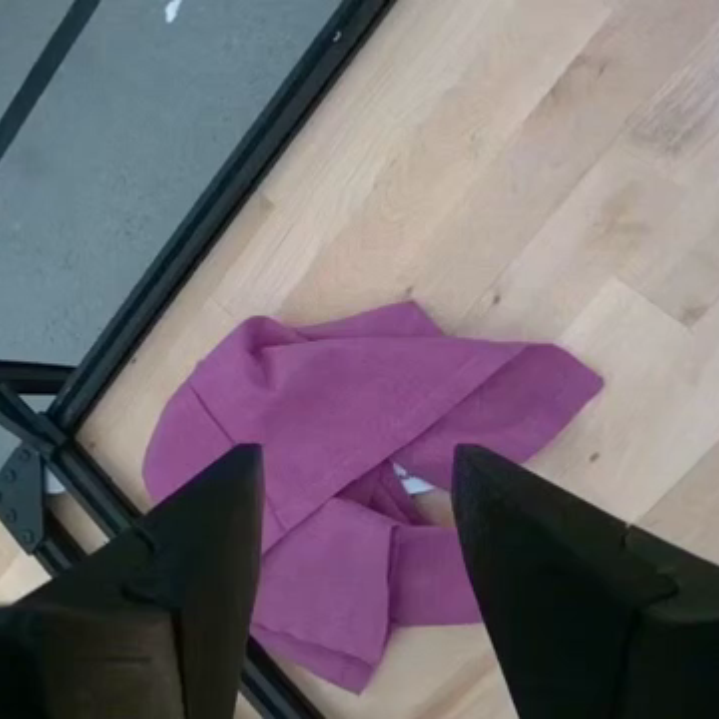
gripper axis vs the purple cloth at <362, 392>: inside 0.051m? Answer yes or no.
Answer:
No.
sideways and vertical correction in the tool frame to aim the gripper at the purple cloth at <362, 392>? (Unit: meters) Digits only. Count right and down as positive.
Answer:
(0.023, 0.083)
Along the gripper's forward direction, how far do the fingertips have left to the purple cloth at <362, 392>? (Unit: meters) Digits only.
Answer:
0.243
